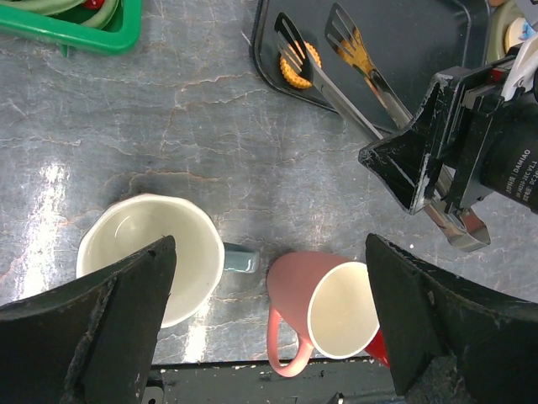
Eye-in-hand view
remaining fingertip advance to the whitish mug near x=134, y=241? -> 7.9 centimetres
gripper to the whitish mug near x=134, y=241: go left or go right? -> left
